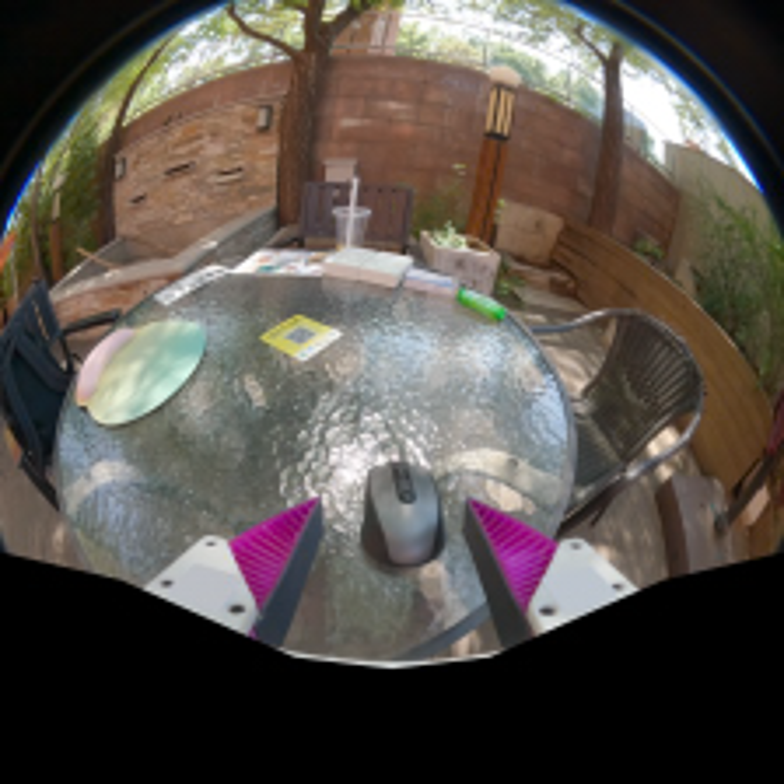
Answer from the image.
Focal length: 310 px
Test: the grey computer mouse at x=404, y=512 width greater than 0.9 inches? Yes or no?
Yes
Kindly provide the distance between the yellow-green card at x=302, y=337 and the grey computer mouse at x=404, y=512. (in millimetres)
Roughly 287 millimetres
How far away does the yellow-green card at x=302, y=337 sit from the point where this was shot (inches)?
Roughly 15.9 inches
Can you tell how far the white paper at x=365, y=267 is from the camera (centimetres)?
Roughly 54.9 centimetres
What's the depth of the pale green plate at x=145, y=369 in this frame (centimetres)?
Roughly 31.6 centimetres
